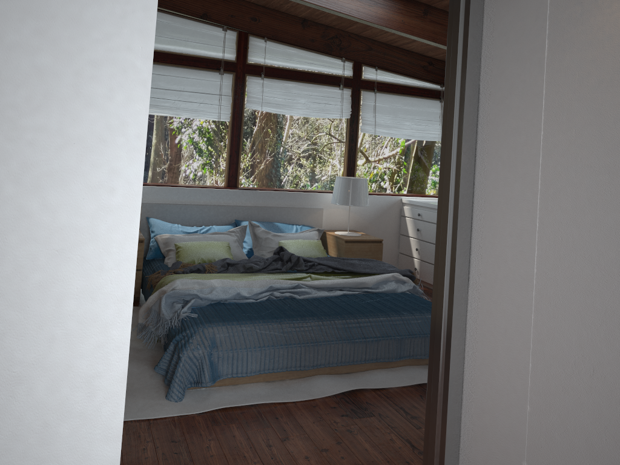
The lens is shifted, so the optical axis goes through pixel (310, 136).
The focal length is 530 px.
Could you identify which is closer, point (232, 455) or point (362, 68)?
point (232, 455)

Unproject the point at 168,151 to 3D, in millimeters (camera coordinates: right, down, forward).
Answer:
(-1396, 148, 5216)

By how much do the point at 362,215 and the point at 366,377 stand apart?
9.41 ft

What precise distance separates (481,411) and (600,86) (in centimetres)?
88

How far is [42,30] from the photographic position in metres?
0.53

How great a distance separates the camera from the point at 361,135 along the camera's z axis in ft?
19.9

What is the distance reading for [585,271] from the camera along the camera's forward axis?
3.73 feet

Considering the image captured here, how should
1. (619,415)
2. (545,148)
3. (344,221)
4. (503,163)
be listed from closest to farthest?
(619,415) → (545,148) → (503,163) → (344,221)

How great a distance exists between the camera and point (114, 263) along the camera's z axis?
0.55 meters

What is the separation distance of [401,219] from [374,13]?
101 inches

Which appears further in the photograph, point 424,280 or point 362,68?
point 362,68

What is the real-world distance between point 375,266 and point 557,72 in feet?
10.7

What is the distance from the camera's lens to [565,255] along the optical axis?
1.19 meters

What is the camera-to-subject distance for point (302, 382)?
2962mm

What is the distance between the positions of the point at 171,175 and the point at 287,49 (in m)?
1.80

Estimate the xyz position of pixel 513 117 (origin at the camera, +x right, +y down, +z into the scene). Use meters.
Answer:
(0.53, -0.05, 1.36)

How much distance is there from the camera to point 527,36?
52.9 inches

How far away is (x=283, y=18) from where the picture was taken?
18.8ft

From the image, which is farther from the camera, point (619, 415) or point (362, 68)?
point (362, 68)

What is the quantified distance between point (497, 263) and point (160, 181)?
14.0 feet

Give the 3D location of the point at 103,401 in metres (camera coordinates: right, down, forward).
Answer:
(-0.21, 0.27, 0.55)

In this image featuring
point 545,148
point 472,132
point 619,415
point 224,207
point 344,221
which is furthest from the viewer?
point 344,221

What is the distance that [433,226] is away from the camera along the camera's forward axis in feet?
18.1
